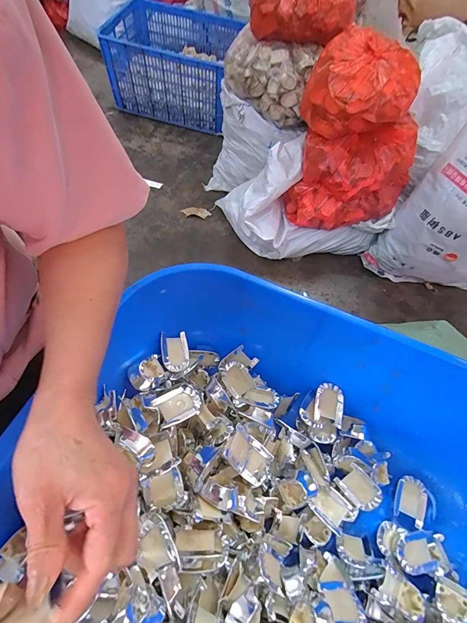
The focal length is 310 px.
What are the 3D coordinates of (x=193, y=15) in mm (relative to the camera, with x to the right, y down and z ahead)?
(-200, -1463, 1511)

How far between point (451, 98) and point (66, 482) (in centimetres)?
151.3

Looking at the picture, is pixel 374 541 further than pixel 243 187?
No

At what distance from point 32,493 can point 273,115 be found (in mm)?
1180

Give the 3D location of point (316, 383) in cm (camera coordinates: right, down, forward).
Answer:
(11.8, 10.4, 43.6)

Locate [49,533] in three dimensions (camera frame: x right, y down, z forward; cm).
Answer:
(-10.7, 12.9, 17.7)

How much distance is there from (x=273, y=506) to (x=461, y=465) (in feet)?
0.838

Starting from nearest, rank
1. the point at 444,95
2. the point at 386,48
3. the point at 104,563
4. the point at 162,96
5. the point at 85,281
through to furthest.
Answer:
the point at 104,563
the point at 85,281
the point at 386,48
the point at 444,95
the point at 162,96

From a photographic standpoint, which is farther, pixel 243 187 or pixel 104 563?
pixel 243 187

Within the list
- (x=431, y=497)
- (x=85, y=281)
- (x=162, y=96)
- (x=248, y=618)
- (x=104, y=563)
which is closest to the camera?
(x=104, y=563)

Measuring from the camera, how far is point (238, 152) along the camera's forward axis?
3.903 feet

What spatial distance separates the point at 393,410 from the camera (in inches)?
16.69

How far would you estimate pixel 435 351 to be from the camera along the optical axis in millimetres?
355

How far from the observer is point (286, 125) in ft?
3.475

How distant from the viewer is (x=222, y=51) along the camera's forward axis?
4.968ft

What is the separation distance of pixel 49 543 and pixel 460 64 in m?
1.664

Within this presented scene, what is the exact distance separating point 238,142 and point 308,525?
3.942 ft

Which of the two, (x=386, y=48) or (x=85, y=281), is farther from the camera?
(x=386, y=48)

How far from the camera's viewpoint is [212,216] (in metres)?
1.263

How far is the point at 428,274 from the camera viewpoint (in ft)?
3.624

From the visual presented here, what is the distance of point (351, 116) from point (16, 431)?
3.358 feet

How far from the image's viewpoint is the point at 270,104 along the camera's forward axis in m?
1.017

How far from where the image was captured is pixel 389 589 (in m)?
0.335
